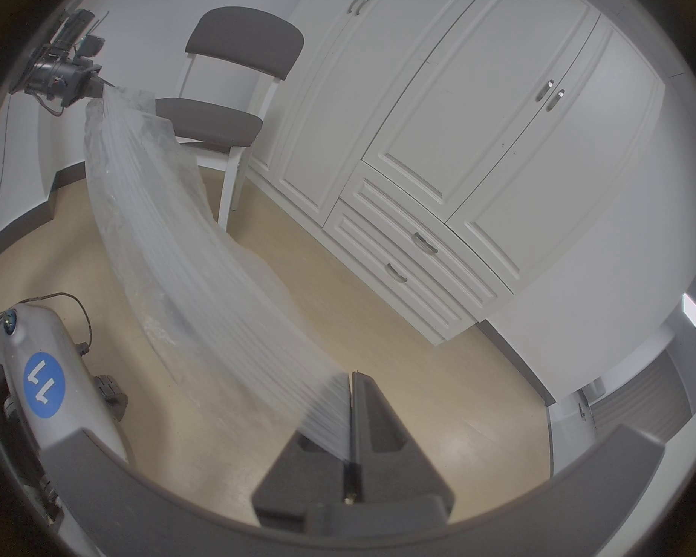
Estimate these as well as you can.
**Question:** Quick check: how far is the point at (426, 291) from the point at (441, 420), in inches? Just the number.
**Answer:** 21.0

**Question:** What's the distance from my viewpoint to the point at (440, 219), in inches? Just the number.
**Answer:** 25.3

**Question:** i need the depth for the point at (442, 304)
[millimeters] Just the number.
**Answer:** 774

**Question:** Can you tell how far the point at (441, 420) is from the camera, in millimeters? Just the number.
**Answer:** 624

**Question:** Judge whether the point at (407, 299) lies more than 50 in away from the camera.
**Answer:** No.

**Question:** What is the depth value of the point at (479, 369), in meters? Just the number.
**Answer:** 0.960

